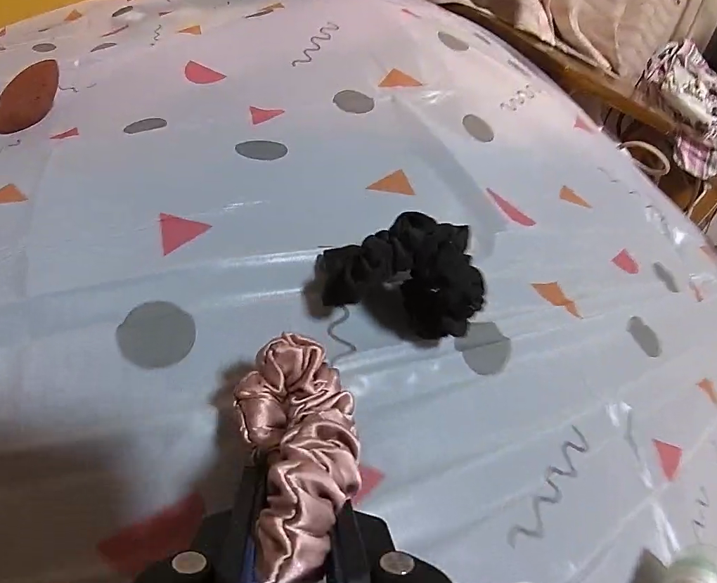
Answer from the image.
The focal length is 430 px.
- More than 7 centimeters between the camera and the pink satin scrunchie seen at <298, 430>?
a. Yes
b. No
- a
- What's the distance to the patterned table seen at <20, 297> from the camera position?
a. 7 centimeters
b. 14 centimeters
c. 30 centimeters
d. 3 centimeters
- b
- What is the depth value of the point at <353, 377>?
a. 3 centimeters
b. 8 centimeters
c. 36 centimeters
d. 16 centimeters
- d
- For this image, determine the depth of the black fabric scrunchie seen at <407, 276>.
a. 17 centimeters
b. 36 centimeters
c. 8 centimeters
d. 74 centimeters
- a
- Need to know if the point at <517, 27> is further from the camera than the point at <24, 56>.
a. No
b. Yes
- b
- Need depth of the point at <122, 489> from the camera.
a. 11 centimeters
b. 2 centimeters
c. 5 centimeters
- a
